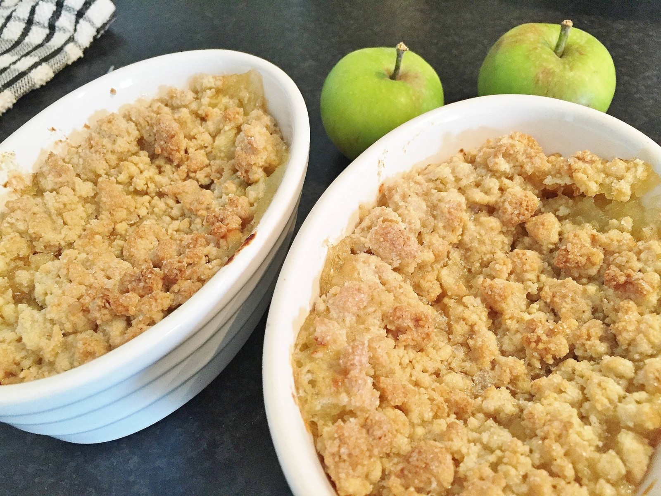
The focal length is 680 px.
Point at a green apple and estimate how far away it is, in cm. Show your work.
Position in the image: (550, 65)
Edge pixels: (485, 59), (614, 72)
Span in the image = sqrt((614 - 485)^2 + (72 - 59)^2) = 130 px
Real span: about 7.5 cm
Depth = focal length * real span / span in the image = 680 * 7.5 / 130 = 39.2 cm
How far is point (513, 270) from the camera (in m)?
0.31
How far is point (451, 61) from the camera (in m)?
0.50
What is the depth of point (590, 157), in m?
0.32
